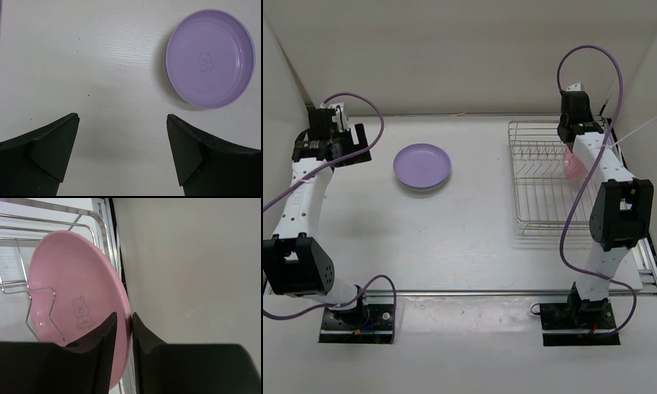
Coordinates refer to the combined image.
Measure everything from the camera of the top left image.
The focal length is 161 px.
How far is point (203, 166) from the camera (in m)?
0.08
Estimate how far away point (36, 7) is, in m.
0.32
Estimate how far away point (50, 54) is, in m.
0.34
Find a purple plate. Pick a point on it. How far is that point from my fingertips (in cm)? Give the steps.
Where the fingertips would meet: pixel (121, 117), depth ≈ 14.9 cm
Purple plate: pixel (210, 57), depth ≈ 34.3 cm
Ahead = object depth - fingertip depth = 34.3 - 14.9 = 19.4 cm
Right of the fingertips ≈ 18.4 cm
Down from the fingertips ≈ -10.8 cm
Straight-line distance = √(ahead² + right² + down²) = √(19.4² + 18.4² + (-10.8)²) = 28.8 cm
